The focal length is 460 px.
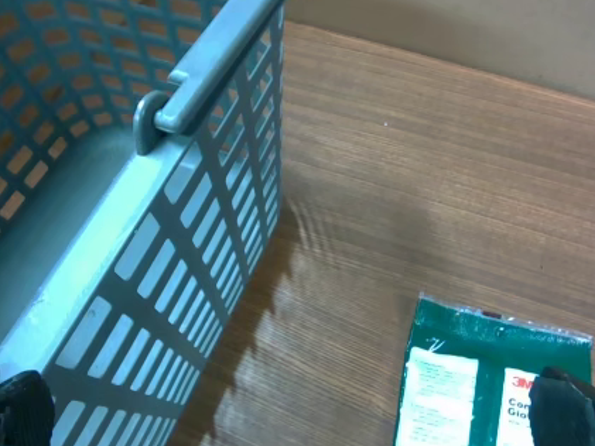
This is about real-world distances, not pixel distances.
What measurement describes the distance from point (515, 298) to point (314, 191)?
0.207 meters

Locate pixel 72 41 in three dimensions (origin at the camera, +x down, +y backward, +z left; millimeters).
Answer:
(-151, -381, 187)

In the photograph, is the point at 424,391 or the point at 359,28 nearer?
the point at 424,391

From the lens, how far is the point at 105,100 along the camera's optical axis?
1.432 ft

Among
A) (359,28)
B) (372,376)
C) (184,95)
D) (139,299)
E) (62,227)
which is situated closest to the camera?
(184,95)

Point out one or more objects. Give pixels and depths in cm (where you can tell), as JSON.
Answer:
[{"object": "dark green packet", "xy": [482, 404], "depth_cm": 34.4}, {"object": "blue mesh basket", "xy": [123, 191]}]

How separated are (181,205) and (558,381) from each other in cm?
15.6

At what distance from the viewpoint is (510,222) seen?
0.425m

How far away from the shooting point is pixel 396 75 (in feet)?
1.723

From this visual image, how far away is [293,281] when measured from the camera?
0.417m

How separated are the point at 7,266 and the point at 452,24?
505mm

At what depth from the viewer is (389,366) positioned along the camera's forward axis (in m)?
0.373

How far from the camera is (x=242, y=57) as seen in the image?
17.2 cm

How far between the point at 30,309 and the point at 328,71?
0.470 m

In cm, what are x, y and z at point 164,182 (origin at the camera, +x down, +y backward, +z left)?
(-1.3, -15.2, 4.4)

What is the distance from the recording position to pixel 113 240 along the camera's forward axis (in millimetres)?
141

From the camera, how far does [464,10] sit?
1.556ft

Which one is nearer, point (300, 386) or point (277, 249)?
point (300, 386)
